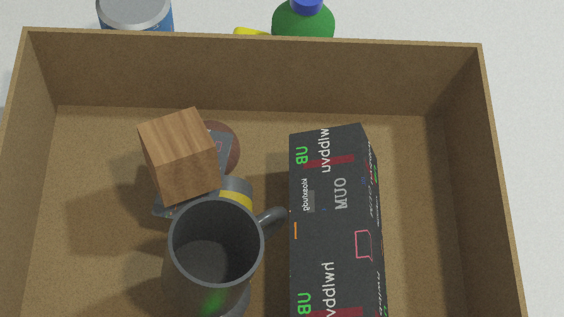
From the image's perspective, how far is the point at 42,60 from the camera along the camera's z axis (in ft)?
2.072

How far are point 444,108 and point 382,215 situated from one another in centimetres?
13.2

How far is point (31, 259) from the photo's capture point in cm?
62.0

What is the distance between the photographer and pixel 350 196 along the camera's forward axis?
22.57 inches

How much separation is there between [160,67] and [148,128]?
0.101 m

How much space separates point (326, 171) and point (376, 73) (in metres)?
0.119

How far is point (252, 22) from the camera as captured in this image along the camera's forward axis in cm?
76.5

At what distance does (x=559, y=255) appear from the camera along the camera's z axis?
2.148 feet

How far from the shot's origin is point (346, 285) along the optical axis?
1.769 ft

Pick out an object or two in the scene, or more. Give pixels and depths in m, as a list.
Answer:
- block (180,156): 0.539 m
- mug (214,254): 0.568 m

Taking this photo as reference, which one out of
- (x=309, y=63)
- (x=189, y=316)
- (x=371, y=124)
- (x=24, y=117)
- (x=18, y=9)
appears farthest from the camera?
(x=18, y=9)

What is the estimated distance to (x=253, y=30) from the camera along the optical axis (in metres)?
0.709

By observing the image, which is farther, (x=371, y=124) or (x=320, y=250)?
(x=371, y=124)

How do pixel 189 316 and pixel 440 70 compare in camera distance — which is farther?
pixel 440 70

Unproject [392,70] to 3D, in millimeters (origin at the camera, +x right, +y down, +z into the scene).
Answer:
(103, -82, 646)

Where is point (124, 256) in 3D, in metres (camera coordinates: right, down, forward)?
(-0.141, 0.088, 0.626)

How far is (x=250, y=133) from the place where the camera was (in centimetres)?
69.5
